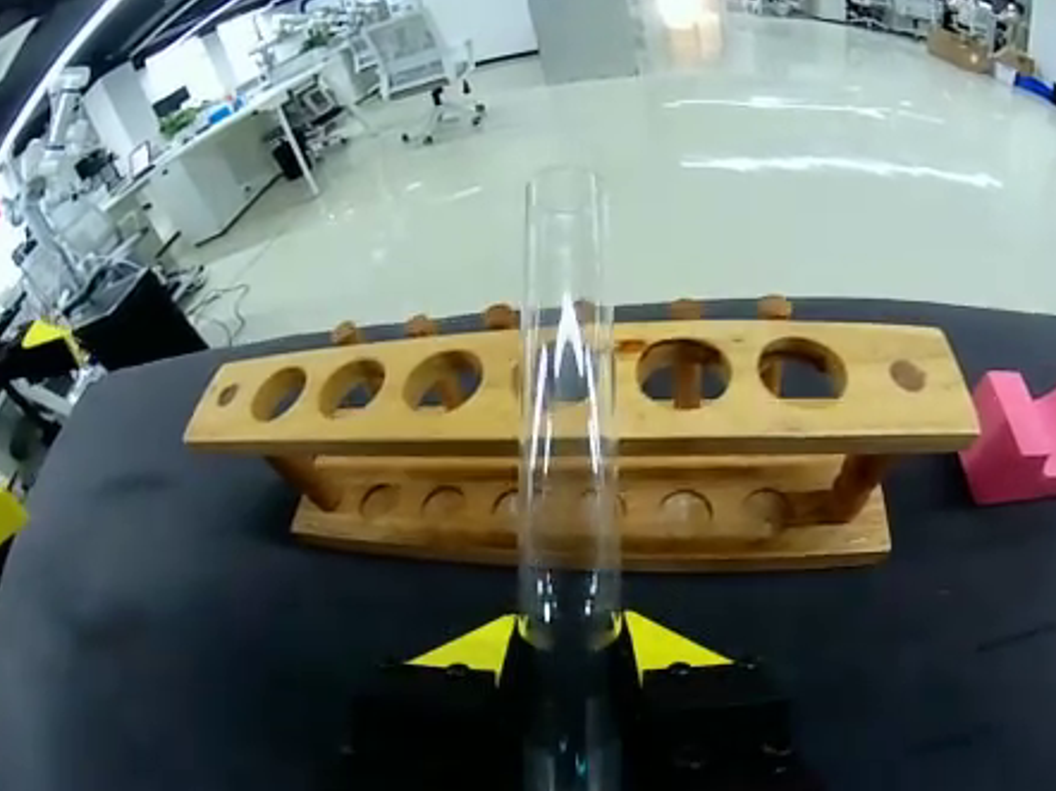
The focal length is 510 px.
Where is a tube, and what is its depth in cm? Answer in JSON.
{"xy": [569, 476], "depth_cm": 9.8}
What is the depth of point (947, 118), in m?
2.256
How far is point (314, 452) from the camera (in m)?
0.129
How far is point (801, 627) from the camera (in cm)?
15.3
